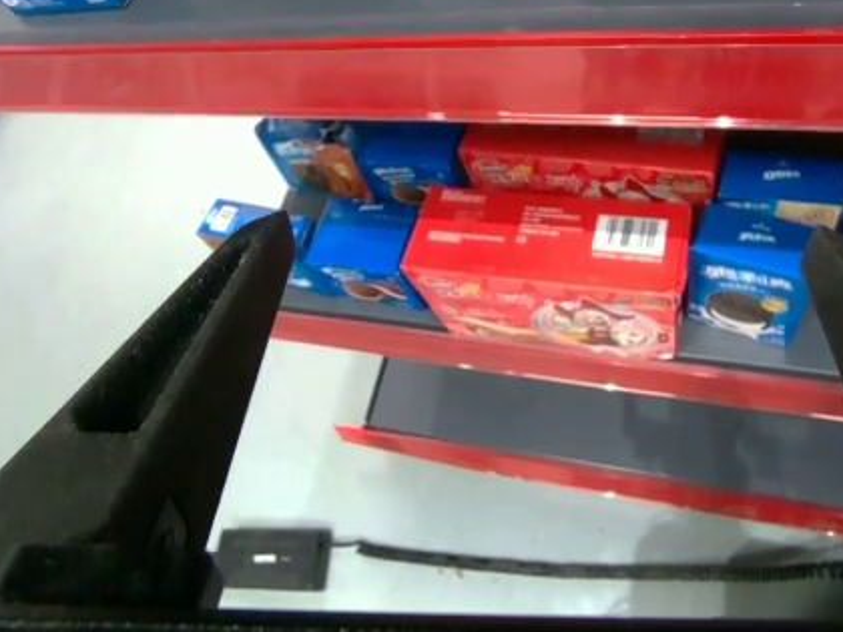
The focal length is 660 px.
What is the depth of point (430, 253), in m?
0.579
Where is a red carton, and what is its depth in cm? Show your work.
Position in the image: (538, 269)
Opposite edges: (404, 263), (684, 282)
Size in pixels = √((684 − 404)² + (282 − 263)²) = 281 px
Physical size ≈ 23.8 cm
Distance from the camera = focal length × physical size / size in pixels = 660 × 23.8 / 281 = 55.9 cm
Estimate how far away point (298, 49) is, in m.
0.320
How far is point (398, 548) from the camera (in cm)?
114.5
